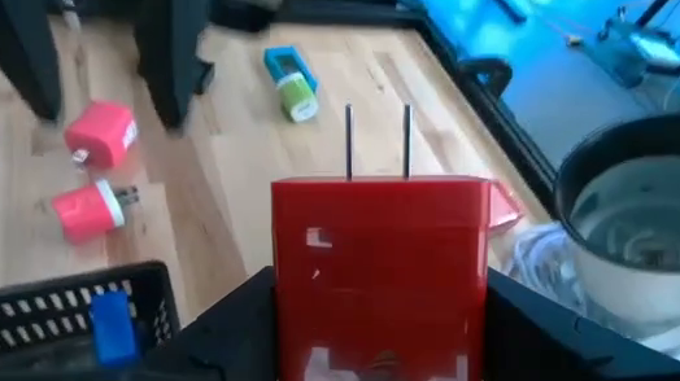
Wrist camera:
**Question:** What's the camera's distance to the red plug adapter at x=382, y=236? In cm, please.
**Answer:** 8.4

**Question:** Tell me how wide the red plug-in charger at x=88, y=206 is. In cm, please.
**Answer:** 3.1

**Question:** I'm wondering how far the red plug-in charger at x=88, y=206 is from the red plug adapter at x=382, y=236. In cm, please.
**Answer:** 25.2

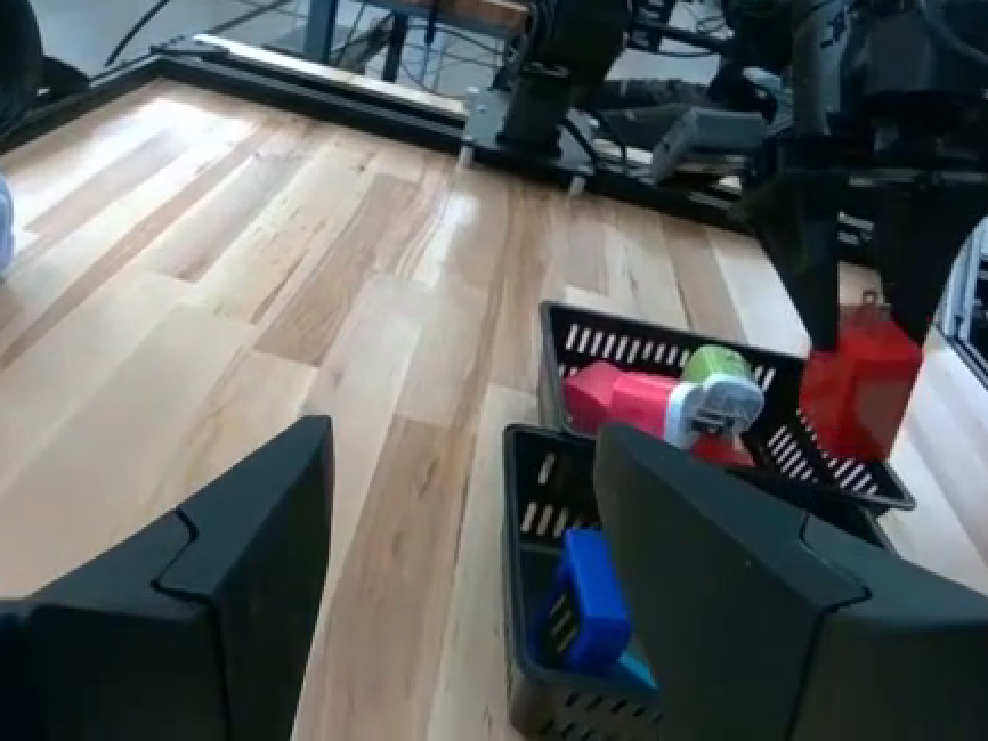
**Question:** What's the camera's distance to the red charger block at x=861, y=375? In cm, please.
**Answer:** 32.2

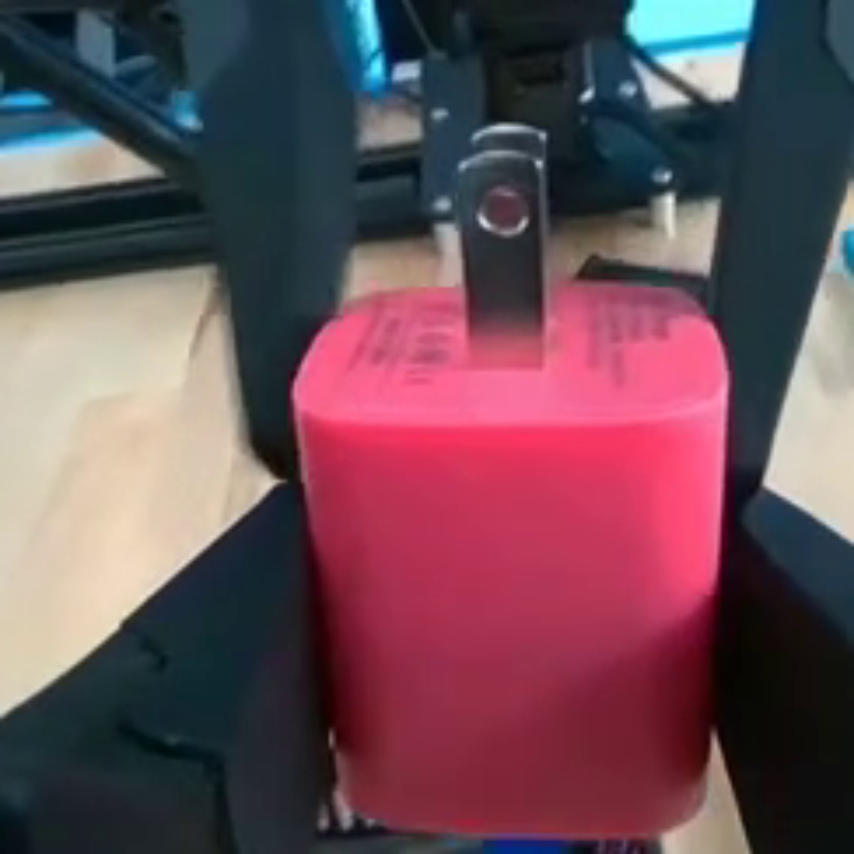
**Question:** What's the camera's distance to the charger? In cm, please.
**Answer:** 8.0

